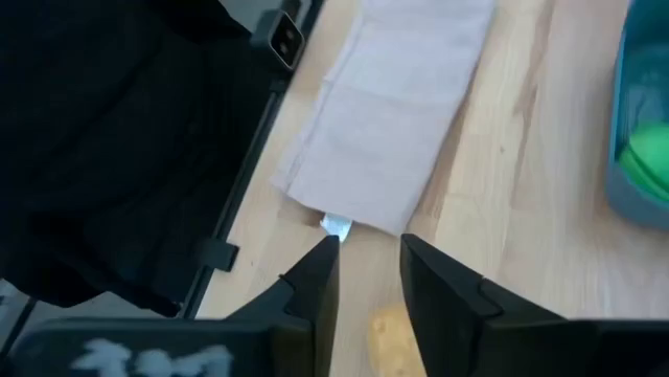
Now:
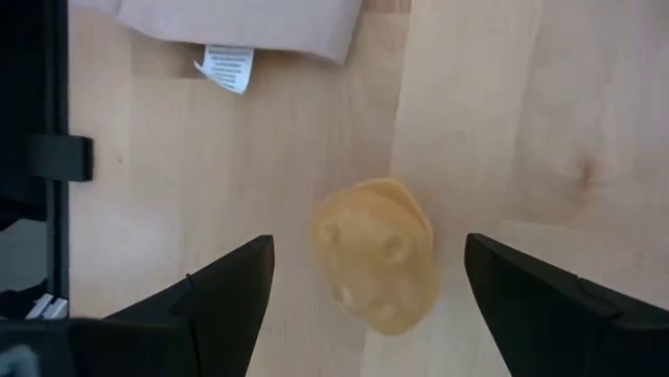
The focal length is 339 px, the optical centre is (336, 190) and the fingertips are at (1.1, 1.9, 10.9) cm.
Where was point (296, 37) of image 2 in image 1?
[377, 220]
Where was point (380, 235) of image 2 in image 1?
[407, 334]
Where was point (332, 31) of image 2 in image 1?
[396, 220]
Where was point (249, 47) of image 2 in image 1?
[350, 218]
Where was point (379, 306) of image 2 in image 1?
[401, 374]
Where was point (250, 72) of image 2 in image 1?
[348, 232]
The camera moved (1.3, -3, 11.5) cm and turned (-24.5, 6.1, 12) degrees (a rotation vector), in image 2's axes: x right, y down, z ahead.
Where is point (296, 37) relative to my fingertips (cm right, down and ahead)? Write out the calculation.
In image 1: (377, 220)
Lens distortion: small
Without the rotation = (377, 220) rotated by (24.5, -6.1, -12) degrees = (331, 66)
Shift in x = 331 - 296 = 35 px
Pixels from centre = 331 - 336 = -5 px
Depth = (focal length * move right - pixels from centre * move ahead) / shift = (339 * 1.3 - (-5) * 11.5) / 35 = (440.7 - (-57.5)) / 35 = 498.2 / 35 = 14.2 cm
Right of the camera = (x - centre x) * depth / focal length = (296 - 336) * 14.2 / 339 = -1.7 cm
Down from the camera = (y - centre y) * depth / focal length = (37 - 190) * 14.2 / 339 = -6.4 cm
From the fingertips = (right, down, depth) - fingertips = (-1.7, -6.4, 14.2) - (1.1, 1.9, 10.9) = (-2.8, -8.3, 3.3) cm
If I closed now, would that point be between the fingertips? no
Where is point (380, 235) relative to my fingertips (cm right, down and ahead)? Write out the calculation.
In image 1: (407, 334)
Lens distortion: small
Without the rotation = (407, 334) rotated by (24.5, -6.1, -12) degrees = (377, 169)
Shift in y = 169 - 235 = -66 px
Pixels from centre = 169 - 190 = -21 px
Depth = (focal length * move down - pixels from centre * move ahead) / shift = (339 * (-3) - (-21) * 11.5) / (-66) = (-1017 - (-241.5)) / (-66) = -775.5 / (-66) = 11.8 cm
Right of the camera = (x - centre x) * depth / focal length = (380 - 336) * 11.8 / 339 = 1.5 cm
Down from the camera = (y - centre y) * depth / focal length = (235 - 190) * 11.8 / 339 = 1.6 cm
From the fingertips = (right, down, depth) - fingertips = (1.5, 1.6, 11.8) - (1.1, 1.9, 10.9) = (0.4, -0.3, 0.9) cm
If I closed now, would that point be between the fingertips? maybe
